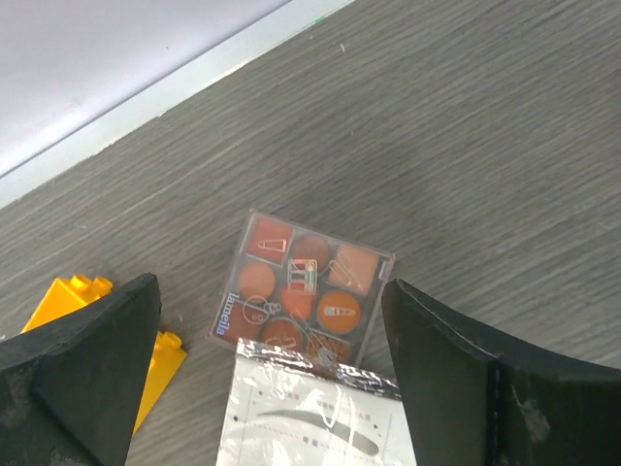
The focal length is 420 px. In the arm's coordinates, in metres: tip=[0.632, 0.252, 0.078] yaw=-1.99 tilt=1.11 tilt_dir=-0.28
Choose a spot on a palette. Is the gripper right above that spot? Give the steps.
Palette: pixel (308, 277)
Spot straight below the gripper: (298, 298)
Gap right in the image: about 0.004 m
Gap up in the image: about 0.010 m
Image right, in the arm's axes = (cos(yaw), sin(yaw)) = (cos(-1.99), sin(-1.99)) = (-0.407, -0.913)
Image up, in the arm's axes = (-sin(yaw), cos(yaw)) = (0.913, -0.407)
Move = gap right * image right + gap up * image up = 0.004 * (-0.407, -0.913) + 0.010 * (0.913, -0.407) = (0.008, -0.008) m
Goal = tip + move = (0.632, 0.252) + (0.008, -0.008) = (0.640, 0.244) m
Length of the move = sqrt(0.008^2 + (-0.008)^2) = 0.011 m
Lined up (within 0.02 m)? 0.011 < 0.02, so yes
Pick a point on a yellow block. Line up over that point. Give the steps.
Yellow block: pixel (73, 291)
Spot straight below the gripper: (298, 298)
Gap right in the image: about -0.099 m
Gap up in the image: about 0.003 m
Image right, in the arm's axes = (cos(yaw), sin(yaw)) = (cos(-1.99), sin(-1.99)) = (-0.407, -0.913)
Image up, in the arm's axes = (-sin(yaw), cos(yaw)) = (0.913, -0.407)
Move = gap right * image right + gap up * image up = -0.099 * (-0.407, -0.913) + 0.003 * (0.913, -0.407) = (0.043, 0.089) m
Goal = tip + move = (0.632, 0.252) + (0.043, 0.089) = (0.675, 0.341) m
Length of the move = sqrt(0.043^2 + 0.089^2) = 0.099 m
Lined up before moving (within 0.02 m)? 0.099 >= 0.02, so no
